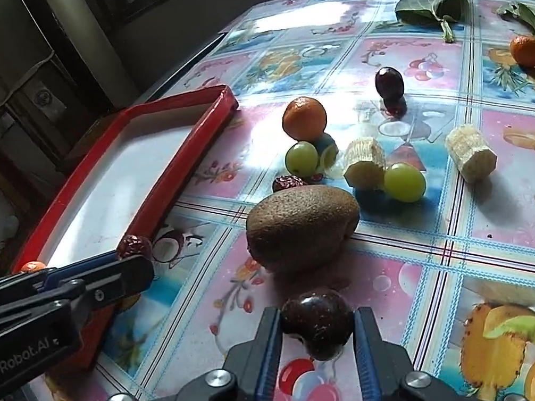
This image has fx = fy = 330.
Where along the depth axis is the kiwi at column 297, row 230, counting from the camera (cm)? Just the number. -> 16.1
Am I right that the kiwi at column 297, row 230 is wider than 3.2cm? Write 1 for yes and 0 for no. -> 1
